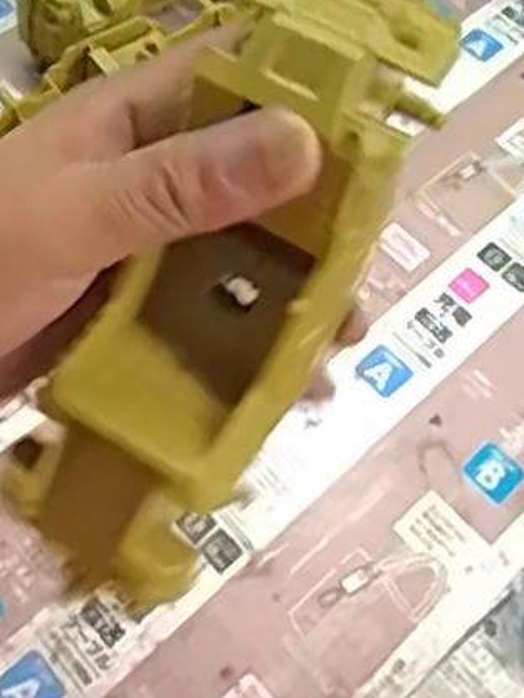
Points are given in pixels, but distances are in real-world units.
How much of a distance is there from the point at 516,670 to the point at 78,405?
23.6 cm

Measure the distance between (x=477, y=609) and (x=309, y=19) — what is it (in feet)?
0.867

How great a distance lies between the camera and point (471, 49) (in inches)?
21.99

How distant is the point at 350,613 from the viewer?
412 mm

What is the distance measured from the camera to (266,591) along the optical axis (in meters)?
0.412

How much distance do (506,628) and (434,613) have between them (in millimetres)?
27

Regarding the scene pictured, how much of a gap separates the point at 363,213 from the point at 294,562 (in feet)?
0.678

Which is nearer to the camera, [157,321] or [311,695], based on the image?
[157,321]

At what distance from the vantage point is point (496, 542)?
1.418 ft

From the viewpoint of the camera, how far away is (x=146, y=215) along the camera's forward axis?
9.01 inches

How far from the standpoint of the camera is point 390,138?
0.229 metres

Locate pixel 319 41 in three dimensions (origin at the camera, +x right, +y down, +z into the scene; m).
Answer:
(0.013, -0.069, 0.225)

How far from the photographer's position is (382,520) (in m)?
0.429

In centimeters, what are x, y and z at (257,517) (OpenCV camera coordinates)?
(-0.3, 6.4, 42.3)

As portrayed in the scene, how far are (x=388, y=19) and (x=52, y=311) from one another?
104 mm

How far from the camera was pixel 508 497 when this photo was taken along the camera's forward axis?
442mm

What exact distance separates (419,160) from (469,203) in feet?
0.107

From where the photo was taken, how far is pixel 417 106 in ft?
0.848

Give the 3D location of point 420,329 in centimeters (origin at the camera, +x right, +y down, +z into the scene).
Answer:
(7.0, -1.0, 47.2)
